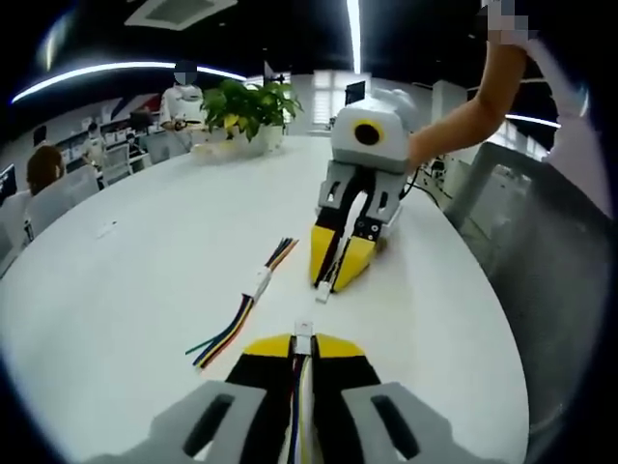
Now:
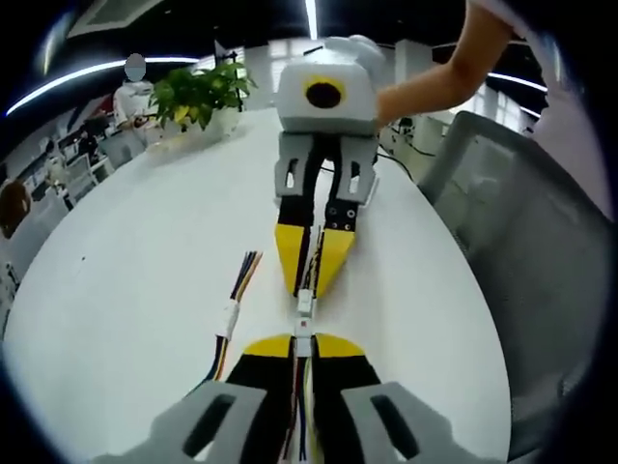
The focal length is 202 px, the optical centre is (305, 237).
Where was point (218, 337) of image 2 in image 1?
[245, 297]
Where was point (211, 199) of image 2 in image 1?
[253, 197]
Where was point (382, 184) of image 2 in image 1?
[412, 206]
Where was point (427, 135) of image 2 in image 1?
[456, 179]
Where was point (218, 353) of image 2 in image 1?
[240, 312]
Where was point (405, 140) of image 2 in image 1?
[436, 184]
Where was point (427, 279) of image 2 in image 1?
[448, 283]
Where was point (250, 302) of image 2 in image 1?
[281, 276]
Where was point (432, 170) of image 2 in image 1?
[456, 200]
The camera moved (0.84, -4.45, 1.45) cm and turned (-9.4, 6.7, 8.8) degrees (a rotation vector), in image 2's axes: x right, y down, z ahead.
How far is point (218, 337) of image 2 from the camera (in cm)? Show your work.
Match in image 1: (245, 297)
Lens distortion: too large to triangulate
Depth by eye ≈ 12.8 cm
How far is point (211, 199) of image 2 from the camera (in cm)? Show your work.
Match in image 1: (253, 197)
Lens distortion: too large to triangulate
Depth by eye ≈ 29.4 cm
